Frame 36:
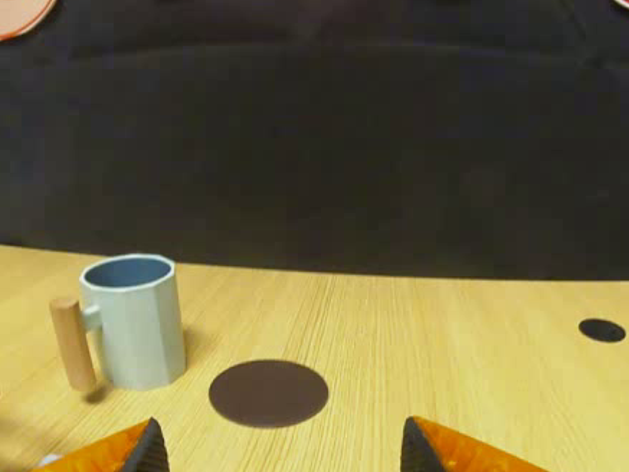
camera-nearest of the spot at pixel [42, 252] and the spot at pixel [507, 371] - the spot at pixel [507, 371]
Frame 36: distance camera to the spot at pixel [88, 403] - 11.5 inches
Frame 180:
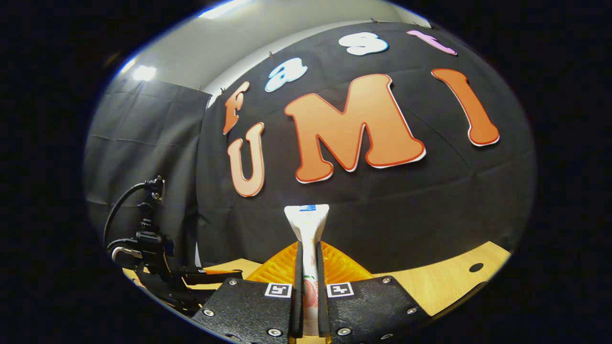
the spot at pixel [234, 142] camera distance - 26.1 inches
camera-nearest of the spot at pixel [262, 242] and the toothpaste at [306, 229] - the toothpaste at [306, 229]
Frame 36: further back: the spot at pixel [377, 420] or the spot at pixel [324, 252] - the spot at pixel [324, 252]
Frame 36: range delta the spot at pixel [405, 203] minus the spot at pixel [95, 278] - 7.2 inches
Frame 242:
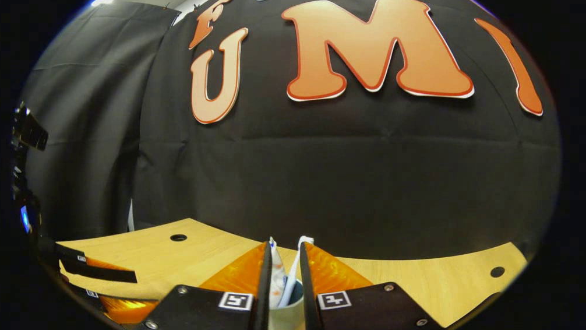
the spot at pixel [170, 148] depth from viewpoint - 23.2 inches
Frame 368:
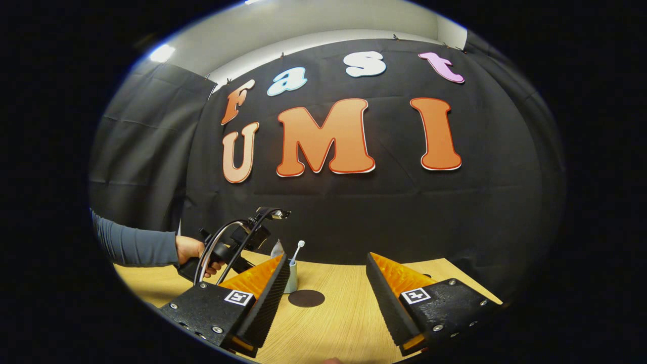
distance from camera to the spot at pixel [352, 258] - 20.4 inches
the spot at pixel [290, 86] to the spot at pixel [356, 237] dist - 31.0 inches
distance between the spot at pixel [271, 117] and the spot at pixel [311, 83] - 9.8 inches
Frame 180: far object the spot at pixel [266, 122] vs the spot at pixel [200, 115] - the spot at pixel [200, 115]
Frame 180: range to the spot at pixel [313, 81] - 17.4 inches
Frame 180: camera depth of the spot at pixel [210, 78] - 44.1 inches
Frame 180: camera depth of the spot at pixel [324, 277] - 3.0 inches
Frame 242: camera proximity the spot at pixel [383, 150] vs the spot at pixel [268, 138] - the spot at pixel [383, 150]
